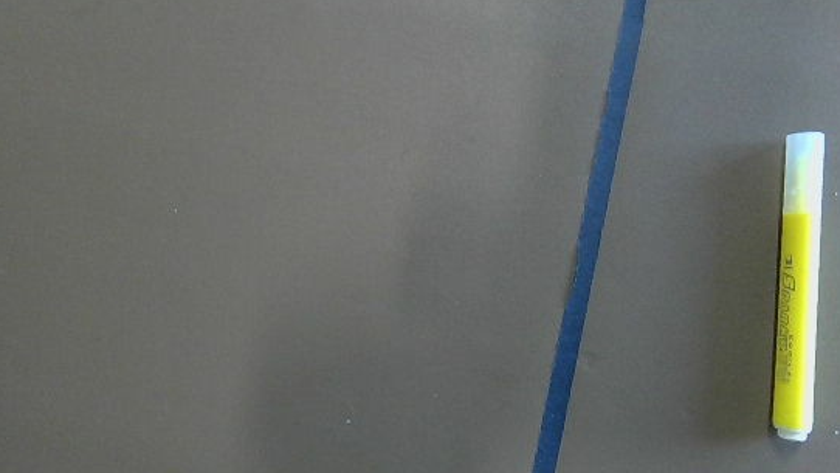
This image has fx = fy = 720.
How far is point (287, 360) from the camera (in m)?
0.34
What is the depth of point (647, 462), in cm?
32.5
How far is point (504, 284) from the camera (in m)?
0.33
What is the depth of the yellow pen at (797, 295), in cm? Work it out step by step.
Physical size ≈ 13.4 cm
Opposite edges: (791, 439), (804, 132)
Apparent size = √((804 - 791)² + (439 - 132)²) = 307 px
Depth = focal length · physical size / apparent size = 720 · 13.4 / 307 = 31.4 cm
